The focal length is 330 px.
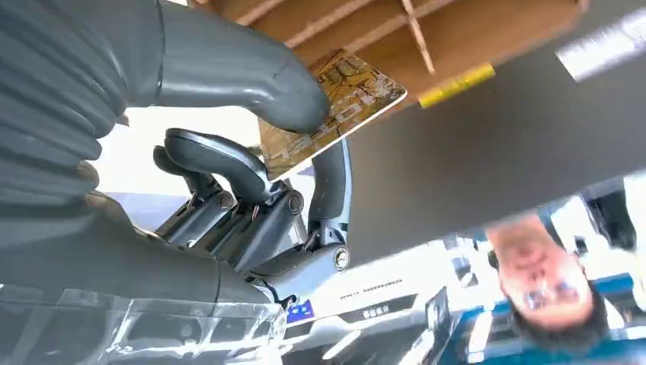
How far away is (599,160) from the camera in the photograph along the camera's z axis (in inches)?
9.70

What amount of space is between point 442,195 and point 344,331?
570.9 cm

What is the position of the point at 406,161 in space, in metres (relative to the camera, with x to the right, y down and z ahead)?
(0.083, -0.024, 0.329)

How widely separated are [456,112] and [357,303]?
231.80 inches

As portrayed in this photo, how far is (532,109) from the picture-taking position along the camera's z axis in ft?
0.927

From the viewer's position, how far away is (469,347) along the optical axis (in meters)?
4.080

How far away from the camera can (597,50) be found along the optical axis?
27.2 centimetres

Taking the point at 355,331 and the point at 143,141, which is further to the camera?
the point at 355,331

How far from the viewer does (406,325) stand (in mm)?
5180

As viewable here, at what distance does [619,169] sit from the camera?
0.238m

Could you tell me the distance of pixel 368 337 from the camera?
5107mm

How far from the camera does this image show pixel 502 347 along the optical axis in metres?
3.769

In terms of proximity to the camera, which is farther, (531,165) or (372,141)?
(372,141)

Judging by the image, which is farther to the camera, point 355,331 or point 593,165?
point 355,331

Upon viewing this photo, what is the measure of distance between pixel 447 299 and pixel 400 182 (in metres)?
5.558

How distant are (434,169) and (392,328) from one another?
5448 millimetres

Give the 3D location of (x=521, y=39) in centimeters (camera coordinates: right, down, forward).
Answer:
(13.7, -10.1, 22.6)
